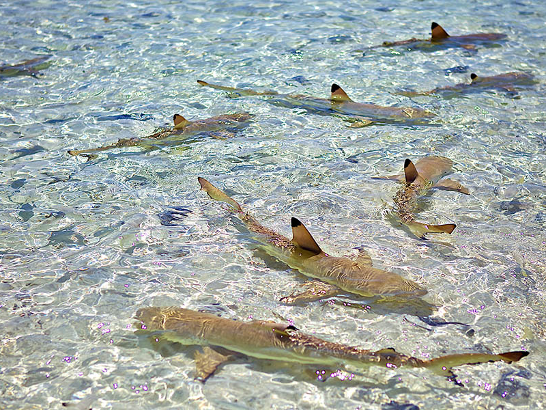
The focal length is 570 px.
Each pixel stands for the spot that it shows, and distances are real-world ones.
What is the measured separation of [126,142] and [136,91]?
179 cm

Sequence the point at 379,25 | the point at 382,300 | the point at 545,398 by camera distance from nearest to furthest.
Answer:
the point at 545,398 < the point at 382,300 < the point at 379,25

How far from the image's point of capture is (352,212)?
17.7 feet

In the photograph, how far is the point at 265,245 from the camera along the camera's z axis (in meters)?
4.69

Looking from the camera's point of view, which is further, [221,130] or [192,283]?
[221,130]

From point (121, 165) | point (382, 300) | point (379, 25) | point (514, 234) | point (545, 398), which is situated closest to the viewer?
point (545, 398)

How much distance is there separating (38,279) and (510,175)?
4696 mm

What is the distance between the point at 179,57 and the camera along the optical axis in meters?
9.29

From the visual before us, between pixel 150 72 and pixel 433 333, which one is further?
pixel 150 72

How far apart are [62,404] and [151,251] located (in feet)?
5.47

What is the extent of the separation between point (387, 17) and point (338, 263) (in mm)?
8428

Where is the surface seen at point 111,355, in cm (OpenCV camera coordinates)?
(-104, 97, 367)

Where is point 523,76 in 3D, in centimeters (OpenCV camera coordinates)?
(367, -189, 849)

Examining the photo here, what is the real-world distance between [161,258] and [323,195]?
5.94 ft

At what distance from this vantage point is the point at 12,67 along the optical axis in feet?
28.2

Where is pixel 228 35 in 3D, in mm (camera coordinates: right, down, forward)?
(-787, -3016, 10220)

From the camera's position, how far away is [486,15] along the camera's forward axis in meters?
11.5

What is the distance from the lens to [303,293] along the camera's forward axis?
4.18 m

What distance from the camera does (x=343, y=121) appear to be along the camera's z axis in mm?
7236

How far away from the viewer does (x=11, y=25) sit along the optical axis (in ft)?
34.8

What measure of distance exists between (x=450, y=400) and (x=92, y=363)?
2.20 metres

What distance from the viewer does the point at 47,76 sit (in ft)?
27.9

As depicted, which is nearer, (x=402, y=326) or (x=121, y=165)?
(x=402, y=326)
